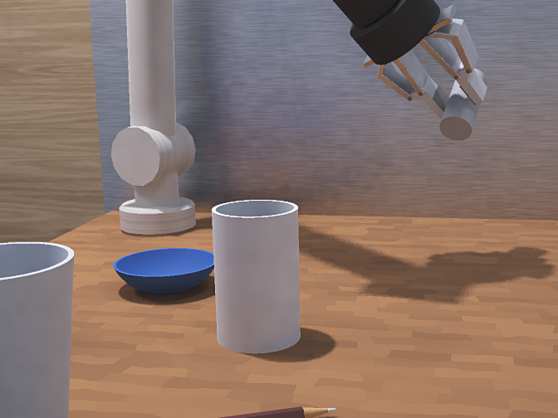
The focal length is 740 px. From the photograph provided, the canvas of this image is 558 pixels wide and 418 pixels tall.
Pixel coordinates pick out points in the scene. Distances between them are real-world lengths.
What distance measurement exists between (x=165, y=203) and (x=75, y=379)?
0.450 meters

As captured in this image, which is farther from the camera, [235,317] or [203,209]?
[203,209]

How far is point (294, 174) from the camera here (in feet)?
3.436

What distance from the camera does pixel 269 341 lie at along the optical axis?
22.43 inches

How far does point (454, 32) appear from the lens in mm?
709

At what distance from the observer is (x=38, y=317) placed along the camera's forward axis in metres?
0.404

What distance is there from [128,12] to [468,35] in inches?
16.90

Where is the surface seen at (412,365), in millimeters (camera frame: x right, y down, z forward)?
(98, 116, 541)

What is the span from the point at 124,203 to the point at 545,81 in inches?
22.77

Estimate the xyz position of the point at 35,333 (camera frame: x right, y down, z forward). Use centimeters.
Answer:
(-13.3, 6.8, 40.5)

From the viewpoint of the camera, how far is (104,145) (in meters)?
1.098

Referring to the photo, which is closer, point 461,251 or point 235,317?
point 235,317

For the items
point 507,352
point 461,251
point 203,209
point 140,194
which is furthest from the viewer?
point 203,209

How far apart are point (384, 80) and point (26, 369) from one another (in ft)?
1.655

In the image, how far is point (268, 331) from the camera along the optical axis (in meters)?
0.568

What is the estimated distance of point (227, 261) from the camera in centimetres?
56.3

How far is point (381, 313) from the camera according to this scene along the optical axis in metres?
0.649

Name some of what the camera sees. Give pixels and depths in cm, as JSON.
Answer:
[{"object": "cylinder", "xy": [459, 113], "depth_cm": 75.1}, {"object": "bowl", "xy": [165, 266], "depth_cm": 77.4}, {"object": "mug", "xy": [256, 275], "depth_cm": 55.7}]
